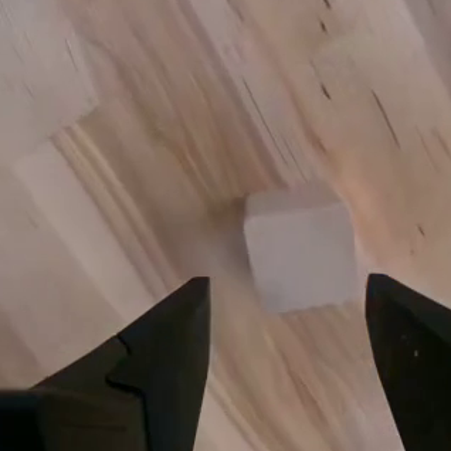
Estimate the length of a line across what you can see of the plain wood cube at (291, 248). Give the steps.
Actual size ≈ 2.9 cm
Edge pixels: (249, 256), (353, 237)
Apparent size = sqrt((353 - 249)^2 + (256 - 237)^2) = 106 px
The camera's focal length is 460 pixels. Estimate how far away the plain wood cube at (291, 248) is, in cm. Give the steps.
Distance from the camera = focal length * actual size / apparent size = 460 * 2.9 / 106 = 12.6 cm
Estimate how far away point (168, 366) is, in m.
0.07
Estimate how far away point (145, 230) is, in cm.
15.7
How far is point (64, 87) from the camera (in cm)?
14.5
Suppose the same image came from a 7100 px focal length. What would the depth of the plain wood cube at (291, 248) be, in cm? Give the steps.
Distance from the camera = focal length * actual size / apparent size = 7100 * 2.9 / 106 = 194.2 cm
